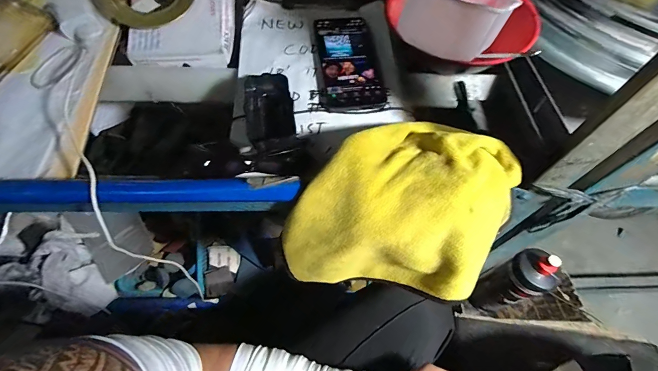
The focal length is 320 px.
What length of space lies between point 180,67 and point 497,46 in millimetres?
438

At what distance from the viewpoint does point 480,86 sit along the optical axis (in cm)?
44.8

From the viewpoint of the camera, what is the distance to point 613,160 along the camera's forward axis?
0.297 m

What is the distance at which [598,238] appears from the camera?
111.1 cm

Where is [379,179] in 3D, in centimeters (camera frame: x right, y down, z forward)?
(4.8, -0.6, 30.1)

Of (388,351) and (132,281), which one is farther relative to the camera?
(132,281)

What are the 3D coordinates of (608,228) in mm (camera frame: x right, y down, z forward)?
(972, 148, 1094)

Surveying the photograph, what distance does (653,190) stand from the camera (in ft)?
1.091

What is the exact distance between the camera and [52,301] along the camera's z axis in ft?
2.411

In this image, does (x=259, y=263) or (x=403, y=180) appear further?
(x=259, y=263)

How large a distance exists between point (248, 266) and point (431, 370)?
0.546 m

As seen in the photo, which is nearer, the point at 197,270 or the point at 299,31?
the point at 299,31

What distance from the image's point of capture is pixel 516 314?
75.9cm

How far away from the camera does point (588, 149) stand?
28.1 cm

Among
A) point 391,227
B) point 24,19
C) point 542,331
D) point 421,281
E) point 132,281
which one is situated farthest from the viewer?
point 132,281

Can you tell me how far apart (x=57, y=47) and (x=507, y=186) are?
56.6 cm

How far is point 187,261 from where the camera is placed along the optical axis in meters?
0.816

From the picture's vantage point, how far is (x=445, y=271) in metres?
0.327

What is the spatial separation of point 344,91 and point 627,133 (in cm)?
27.8

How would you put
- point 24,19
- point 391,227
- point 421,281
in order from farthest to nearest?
1. point 24,19
2. point 421,281
3. point 391,227

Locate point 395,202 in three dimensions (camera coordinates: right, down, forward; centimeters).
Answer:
(6.4, 1.6, 30.2)

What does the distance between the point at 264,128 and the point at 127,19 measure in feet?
0.859

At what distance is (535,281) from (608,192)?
0.316 meters
